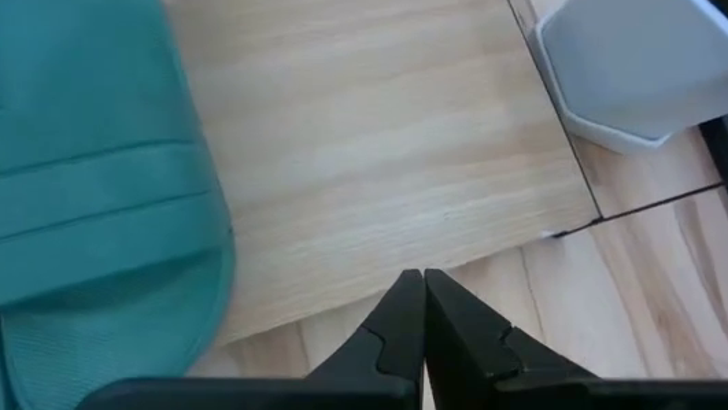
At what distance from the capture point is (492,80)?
0.268 metres

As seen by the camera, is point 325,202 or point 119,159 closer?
point 119,159

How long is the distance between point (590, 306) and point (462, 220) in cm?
12.1

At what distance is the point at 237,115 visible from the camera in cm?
24.6

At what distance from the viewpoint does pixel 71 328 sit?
18.1 centimetres

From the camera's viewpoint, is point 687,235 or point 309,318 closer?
point 309,318

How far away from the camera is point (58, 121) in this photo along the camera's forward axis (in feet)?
0.590

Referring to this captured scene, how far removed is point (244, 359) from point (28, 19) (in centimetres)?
20.7

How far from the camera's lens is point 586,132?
304 millimetres

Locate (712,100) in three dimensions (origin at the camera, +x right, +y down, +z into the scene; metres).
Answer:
(0.192, -0.058, 0.237)

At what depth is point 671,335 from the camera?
0.289m

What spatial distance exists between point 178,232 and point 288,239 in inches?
2.39

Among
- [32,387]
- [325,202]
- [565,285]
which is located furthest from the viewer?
[565,285]

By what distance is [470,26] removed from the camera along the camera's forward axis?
0.904ft

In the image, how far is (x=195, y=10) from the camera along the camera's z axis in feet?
0.852

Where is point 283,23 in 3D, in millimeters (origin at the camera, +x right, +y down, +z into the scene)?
(-47, -106, 263)

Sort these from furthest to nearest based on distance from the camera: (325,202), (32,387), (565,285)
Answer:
(565,285) > (325,202) > (32,387)

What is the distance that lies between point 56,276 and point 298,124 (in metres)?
0.133

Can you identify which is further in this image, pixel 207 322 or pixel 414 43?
pixel 414 43

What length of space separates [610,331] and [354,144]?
0.208 metres

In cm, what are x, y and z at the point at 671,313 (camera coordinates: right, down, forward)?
(21.0, 7.4, 29.3)

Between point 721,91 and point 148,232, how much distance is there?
283 mm

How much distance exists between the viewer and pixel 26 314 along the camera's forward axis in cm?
18.2
